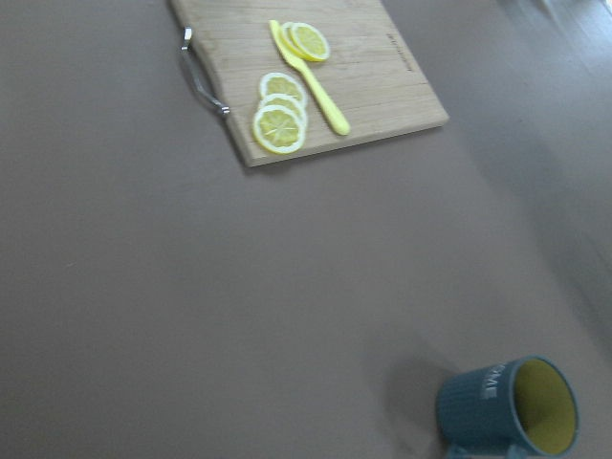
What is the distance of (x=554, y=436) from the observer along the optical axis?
1.287 ft

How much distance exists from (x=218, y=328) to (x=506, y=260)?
0.40 meters

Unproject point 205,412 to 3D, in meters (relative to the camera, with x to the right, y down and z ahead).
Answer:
(-0.079, 0.140, 0.345)

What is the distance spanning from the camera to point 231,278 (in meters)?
0.40

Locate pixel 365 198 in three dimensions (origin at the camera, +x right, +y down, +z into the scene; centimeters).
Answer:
(6.9, -3.9, 51.5)

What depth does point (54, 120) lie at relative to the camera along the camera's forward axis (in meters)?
0.39

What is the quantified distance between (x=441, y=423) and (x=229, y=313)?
231 mm

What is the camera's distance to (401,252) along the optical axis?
50.6 cm

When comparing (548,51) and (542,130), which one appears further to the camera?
(548,51)

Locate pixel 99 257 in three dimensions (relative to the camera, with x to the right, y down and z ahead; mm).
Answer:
(-166, 21, 358)

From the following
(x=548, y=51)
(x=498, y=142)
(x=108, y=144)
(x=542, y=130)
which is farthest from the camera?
(x=548, y=51)

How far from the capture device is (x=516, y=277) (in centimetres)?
57.6

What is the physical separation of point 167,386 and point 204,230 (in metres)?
0.14

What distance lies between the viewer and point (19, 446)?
287 millimetres

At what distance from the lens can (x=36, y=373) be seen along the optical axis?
30.8 centimetres

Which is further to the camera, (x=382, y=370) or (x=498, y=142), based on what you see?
(x=498, y=142)

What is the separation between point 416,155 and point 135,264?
38.5 centimetres

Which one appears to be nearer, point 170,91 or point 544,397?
point 544,397

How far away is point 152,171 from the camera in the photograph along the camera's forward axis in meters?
0.41

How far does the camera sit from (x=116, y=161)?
0.40 metres

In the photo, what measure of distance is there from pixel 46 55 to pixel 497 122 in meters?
0.63

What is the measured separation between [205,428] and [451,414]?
22.8cm

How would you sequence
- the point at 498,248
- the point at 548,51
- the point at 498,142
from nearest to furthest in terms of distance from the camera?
the point at 498,248, the point at 498,142, the point at 548,51
